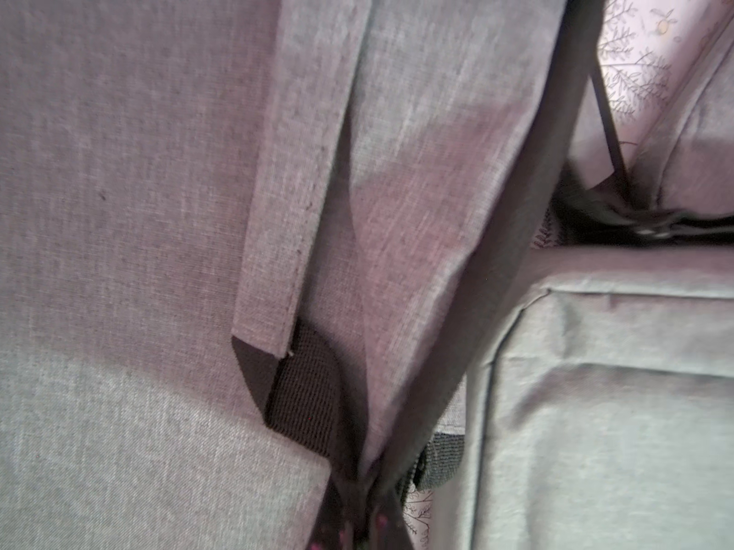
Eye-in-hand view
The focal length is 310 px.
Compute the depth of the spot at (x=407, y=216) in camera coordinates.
Estimated at 7.8 centimeters.
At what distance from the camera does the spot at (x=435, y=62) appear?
Roughly 7.1 centimeters.
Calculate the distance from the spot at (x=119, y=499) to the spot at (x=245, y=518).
Roughly 4.4 centimeters in a straight line.
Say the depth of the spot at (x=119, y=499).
10.7 centimeters.
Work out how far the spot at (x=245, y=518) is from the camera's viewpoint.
I'd estimate 11.1 centimeters.
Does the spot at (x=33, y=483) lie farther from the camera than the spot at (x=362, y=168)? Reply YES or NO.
YES
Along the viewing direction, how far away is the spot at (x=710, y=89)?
Estimated at 18.9 centimeters.
